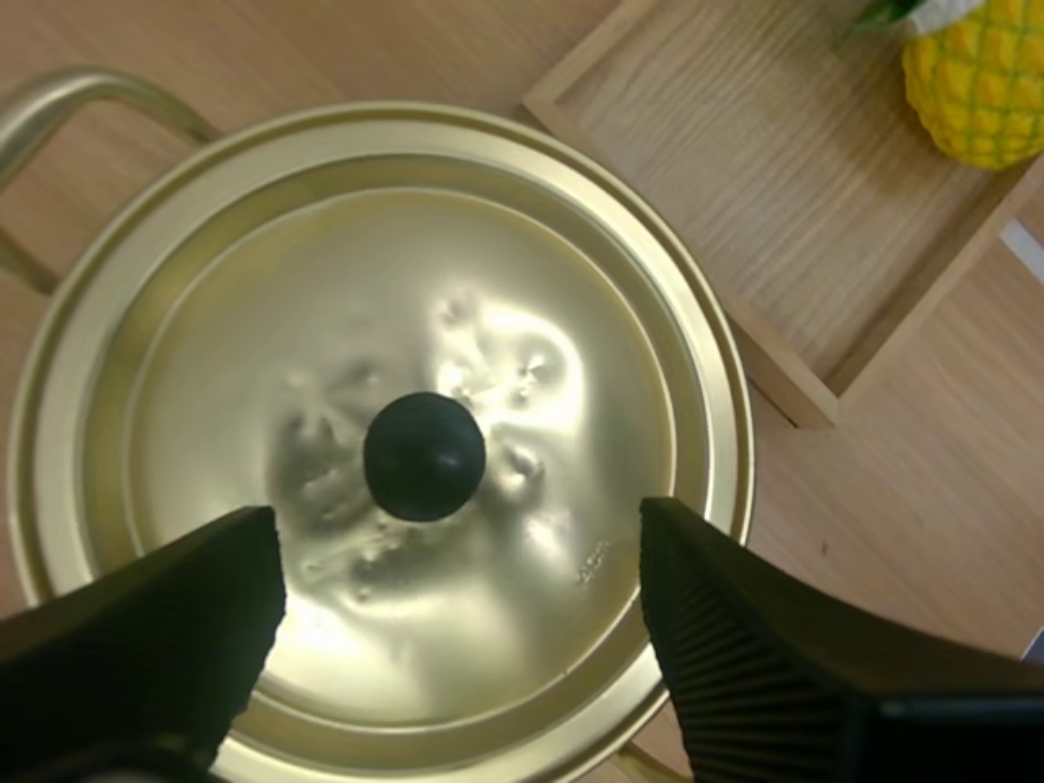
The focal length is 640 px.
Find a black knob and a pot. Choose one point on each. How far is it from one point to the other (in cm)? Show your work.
Black knob: at (436, 485), depth ~ 13.5 cm
Pot: at (338, 261), depth ~ 15.2 cm
Difference across the image ~ 5.7 cm
Depth difference = 15.2 - 13.5 = 1.7 cm
Total distance = sqrt(difference across the image**2 + depth difference**2) = sqrt(5.7**2 + 1.7**2) = 5.9 cm
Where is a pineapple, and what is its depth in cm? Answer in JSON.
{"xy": [973, 57], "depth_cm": 21.1}
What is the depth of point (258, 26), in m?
0.216
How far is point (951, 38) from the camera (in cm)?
21.2
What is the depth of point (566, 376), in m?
0.159
